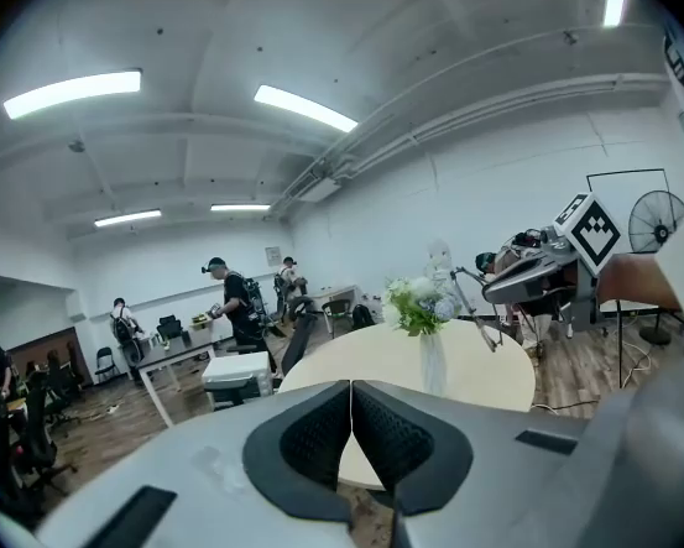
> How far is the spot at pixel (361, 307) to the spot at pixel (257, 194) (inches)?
Close to 123.2 in.
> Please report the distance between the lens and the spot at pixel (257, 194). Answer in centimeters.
364.3 cm.
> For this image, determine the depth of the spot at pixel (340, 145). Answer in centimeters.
Maybe 282.7 cm.
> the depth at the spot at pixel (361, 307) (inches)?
114.8 in, roughly.
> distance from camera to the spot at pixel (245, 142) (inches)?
The depth is 93.7 in.
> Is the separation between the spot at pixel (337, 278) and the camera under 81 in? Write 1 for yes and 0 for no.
0
